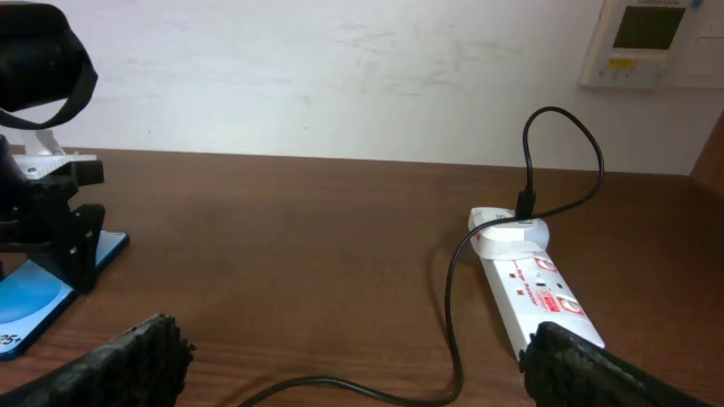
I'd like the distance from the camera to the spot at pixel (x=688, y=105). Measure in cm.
As far as I can tell, the spot at pixel (x=688, y=105) is 57.6 cm from the camera.
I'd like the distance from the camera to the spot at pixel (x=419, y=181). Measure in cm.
As far as I can tell, the spot at pixel (x=419, y=181) is 56.6 cm from the camera.
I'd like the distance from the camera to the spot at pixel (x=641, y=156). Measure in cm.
As far as I can tell, the spot at pixel (x=641, y=156) is 61.8 cm from the camera.
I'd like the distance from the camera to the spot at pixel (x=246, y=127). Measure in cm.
As far as I can tell, the spot at pixel (x=246, y=127) is 60.9 cm from the camera.
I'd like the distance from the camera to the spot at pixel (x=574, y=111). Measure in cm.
As far as I can tell, the spot at pixel (x=574, y=111) is 58.4 cm from the camera.
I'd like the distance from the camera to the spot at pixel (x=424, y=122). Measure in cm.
As far as I can tell, the spot at pixel (x=424, y=122) is 59.9 cm from the camera.
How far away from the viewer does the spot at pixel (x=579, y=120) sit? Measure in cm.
The camera's distance to the spot at pixel (x=579, y=120) comes out to 58.8 cm.
